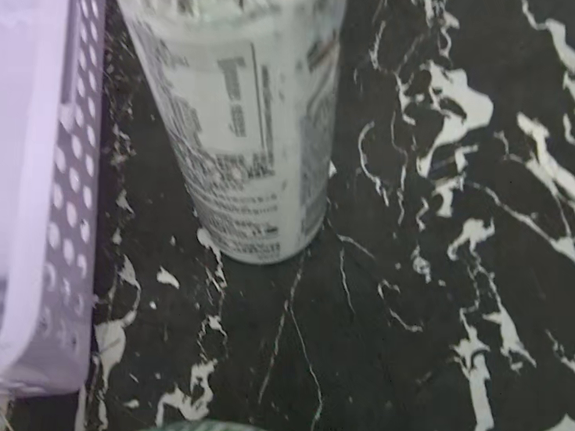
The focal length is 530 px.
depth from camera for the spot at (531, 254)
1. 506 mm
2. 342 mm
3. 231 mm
3
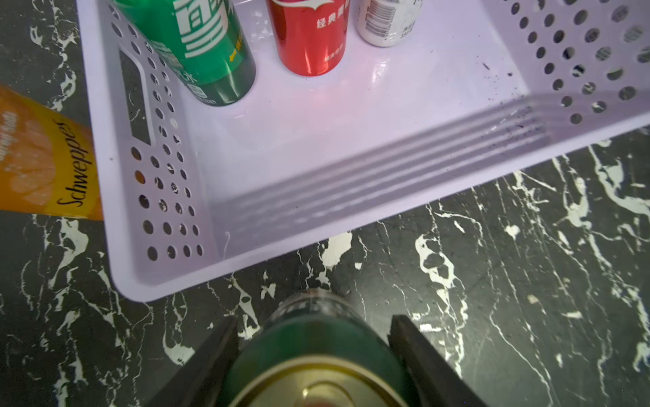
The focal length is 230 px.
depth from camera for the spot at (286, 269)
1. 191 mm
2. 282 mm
1
